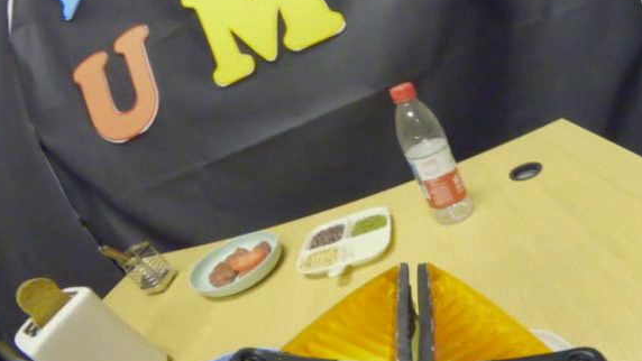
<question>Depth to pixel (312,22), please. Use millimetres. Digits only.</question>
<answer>754</answer>
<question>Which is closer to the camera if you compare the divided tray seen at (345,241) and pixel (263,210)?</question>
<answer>divided tray seen at (345,241)</answer>
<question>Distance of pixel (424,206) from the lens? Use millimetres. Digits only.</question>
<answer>596</answer>
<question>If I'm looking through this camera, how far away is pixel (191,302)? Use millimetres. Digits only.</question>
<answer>629</answer>
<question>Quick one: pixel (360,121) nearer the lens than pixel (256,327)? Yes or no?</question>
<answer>No</answer>
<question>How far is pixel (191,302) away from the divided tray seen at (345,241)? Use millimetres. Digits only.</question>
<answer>344</answer>
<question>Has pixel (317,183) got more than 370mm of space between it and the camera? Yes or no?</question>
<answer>Yes</answer>
